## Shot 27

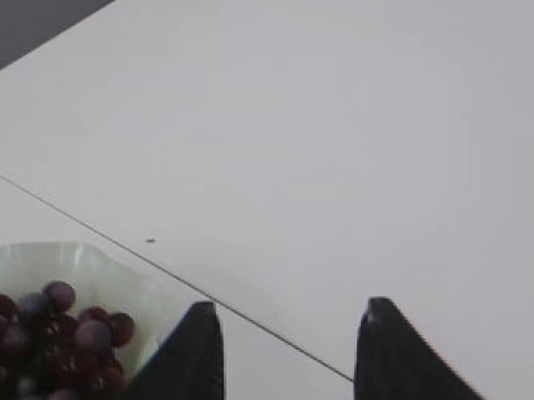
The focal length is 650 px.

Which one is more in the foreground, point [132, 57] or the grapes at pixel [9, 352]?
the grapes at pixel [9, 352]
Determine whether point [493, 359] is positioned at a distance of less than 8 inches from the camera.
no
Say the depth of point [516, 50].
22.0 inches
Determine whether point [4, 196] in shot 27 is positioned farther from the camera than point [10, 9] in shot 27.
no
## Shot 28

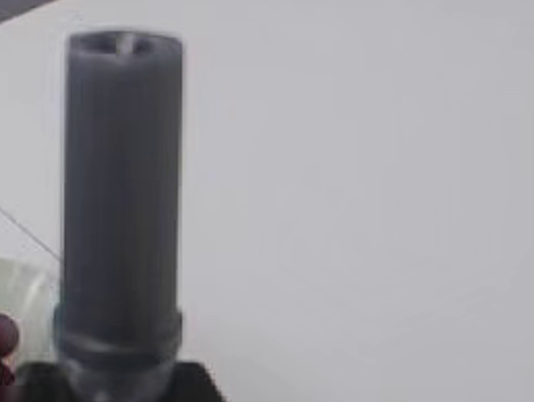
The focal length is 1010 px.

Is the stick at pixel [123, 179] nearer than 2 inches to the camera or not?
no
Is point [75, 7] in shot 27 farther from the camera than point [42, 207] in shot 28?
yes
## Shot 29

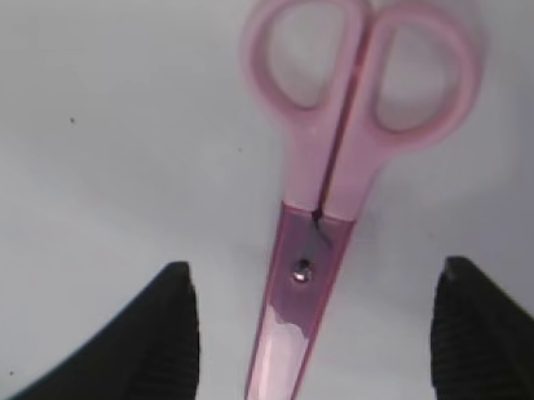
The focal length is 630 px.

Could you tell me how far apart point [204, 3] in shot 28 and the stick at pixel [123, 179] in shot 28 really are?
26.4 inches
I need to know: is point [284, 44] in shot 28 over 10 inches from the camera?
yes
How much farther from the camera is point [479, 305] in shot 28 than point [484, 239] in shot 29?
11.6 inches
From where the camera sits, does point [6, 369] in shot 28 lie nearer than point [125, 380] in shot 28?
no
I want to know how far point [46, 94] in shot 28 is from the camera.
25.8 inches
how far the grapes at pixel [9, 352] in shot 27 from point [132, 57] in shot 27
16.1 inches
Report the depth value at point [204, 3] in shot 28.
29.6 inches
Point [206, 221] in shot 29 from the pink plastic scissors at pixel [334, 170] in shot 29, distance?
1.5 inches
